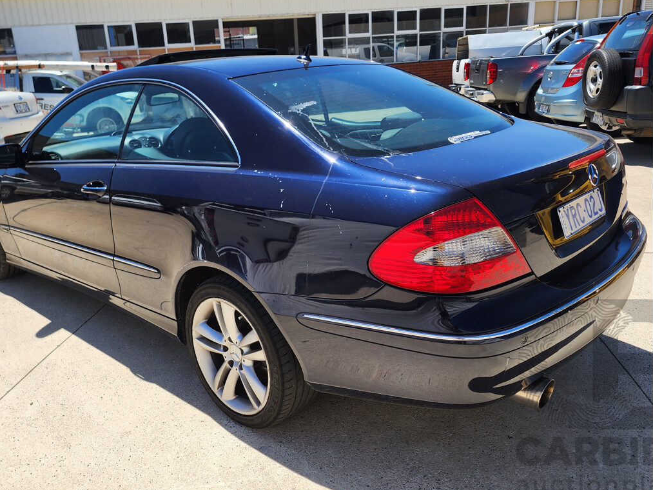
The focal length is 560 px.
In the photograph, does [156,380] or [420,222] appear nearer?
[420,222]

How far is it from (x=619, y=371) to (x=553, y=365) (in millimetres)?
960

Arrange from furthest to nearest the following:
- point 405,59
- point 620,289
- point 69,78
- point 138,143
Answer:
point 405,59
point 69,78
point 138,143
point 620,289

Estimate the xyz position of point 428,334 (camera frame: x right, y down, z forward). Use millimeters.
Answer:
(320, 280, 1787)

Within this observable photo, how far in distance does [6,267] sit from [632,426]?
161 inches

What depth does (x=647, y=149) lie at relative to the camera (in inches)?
303

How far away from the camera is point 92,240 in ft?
9.66

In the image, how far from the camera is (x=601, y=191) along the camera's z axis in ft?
7.33

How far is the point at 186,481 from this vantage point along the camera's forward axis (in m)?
2.19

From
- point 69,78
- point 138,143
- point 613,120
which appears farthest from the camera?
point 69,78

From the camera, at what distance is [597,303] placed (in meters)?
2.09

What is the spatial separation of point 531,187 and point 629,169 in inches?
210

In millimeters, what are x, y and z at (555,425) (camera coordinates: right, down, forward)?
(946, 747, 2388)

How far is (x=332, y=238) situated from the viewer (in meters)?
1.91

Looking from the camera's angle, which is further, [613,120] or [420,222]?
[613,120]

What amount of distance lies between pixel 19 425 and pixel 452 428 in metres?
1.97

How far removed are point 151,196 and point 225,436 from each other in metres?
1.11

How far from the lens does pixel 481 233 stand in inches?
70.4

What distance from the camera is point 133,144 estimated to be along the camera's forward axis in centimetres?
275

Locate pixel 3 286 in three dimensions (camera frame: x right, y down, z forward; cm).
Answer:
(-248, 32, 421)

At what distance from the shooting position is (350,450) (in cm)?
230

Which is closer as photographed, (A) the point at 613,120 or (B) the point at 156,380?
(B) the point at 156,380

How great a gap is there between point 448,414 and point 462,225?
111 centimetres
